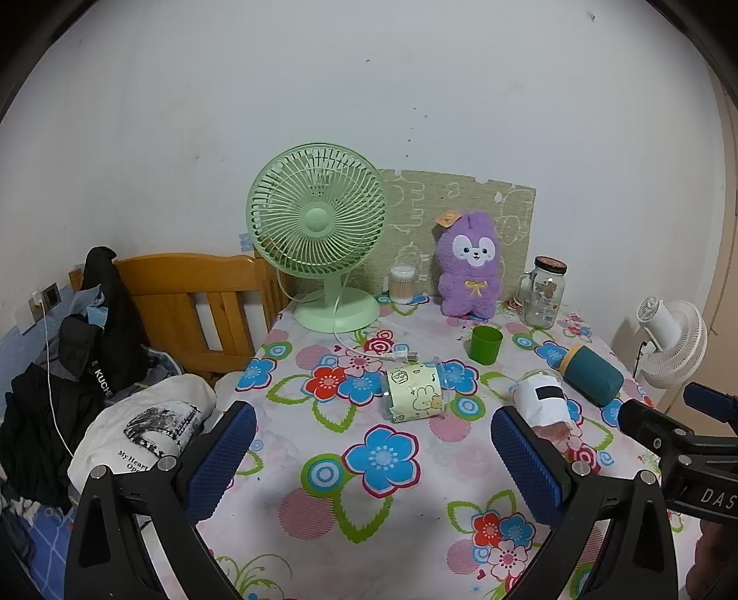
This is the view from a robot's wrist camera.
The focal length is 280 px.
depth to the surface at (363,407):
0.361 m.
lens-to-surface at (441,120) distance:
0.471 m.
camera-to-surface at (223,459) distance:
0.078 m.
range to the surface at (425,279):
0.650 m.
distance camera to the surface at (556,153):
0.473 m.
